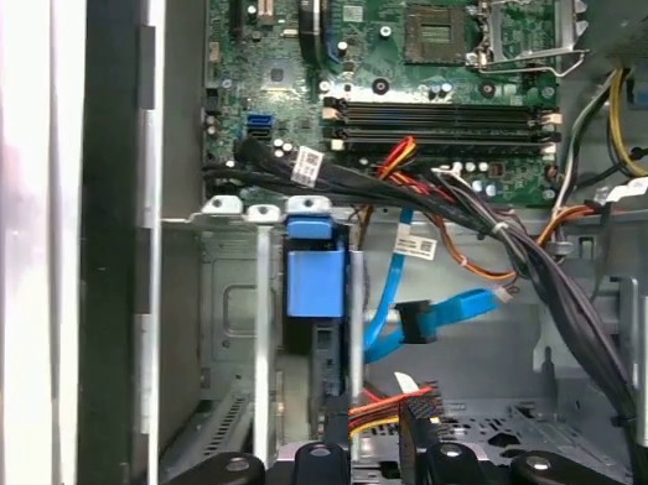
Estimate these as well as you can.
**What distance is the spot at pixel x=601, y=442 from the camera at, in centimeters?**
Approximately 28.2cm.

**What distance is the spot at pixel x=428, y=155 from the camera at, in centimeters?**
Approximately 32.5cm.

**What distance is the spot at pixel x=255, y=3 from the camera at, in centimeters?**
Approximately 33.2cm.

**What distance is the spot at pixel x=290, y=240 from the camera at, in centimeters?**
Approximately 19.7cm.

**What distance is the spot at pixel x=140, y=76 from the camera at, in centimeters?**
Approximately 18.2cm.

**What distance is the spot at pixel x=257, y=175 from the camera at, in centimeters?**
Approximately 27.8cm.

